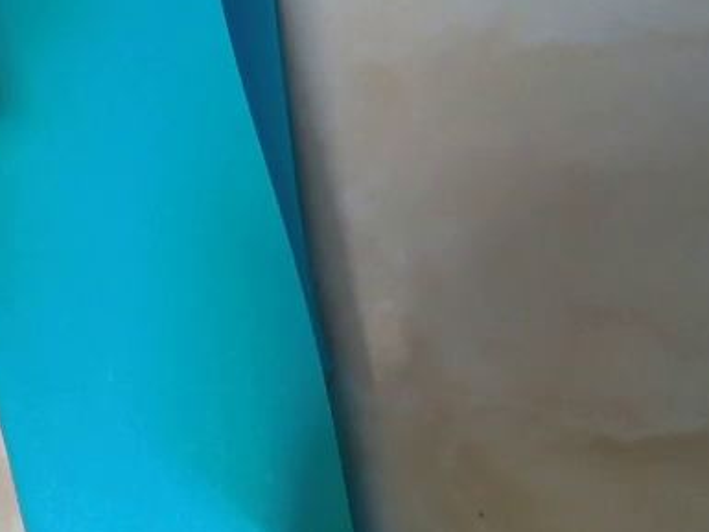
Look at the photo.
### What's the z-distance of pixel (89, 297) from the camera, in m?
0.123

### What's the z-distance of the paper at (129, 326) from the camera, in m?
0.118

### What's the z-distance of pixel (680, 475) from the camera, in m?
0.071

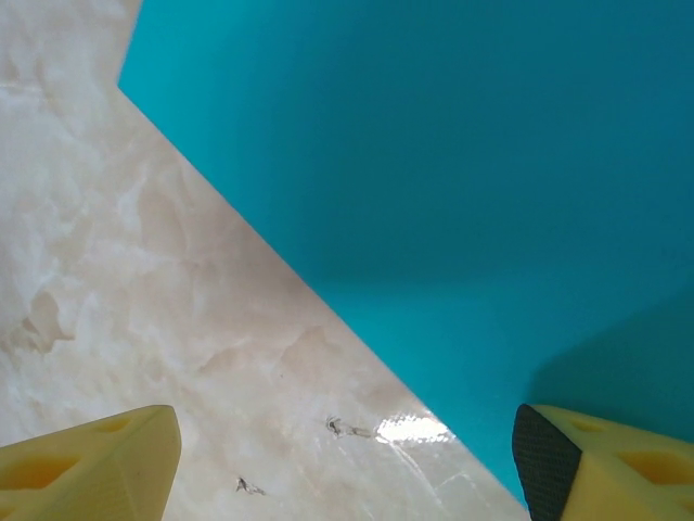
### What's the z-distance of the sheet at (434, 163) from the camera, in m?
0.094

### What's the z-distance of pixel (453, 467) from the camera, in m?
0.108

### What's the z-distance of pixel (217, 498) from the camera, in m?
0.162

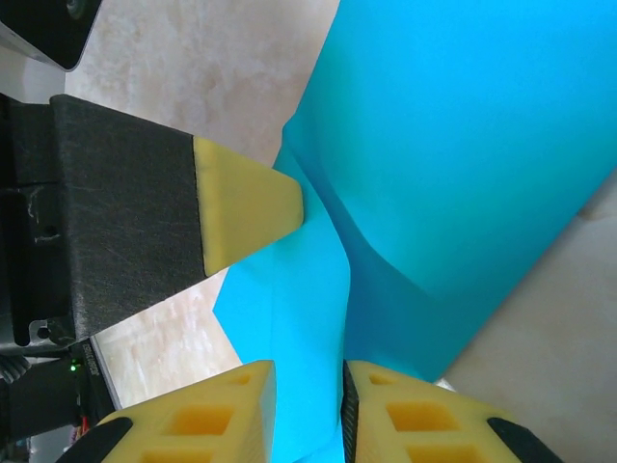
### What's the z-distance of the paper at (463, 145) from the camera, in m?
0.093

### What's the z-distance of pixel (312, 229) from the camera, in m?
0.130

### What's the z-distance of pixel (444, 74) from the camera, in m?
0.096

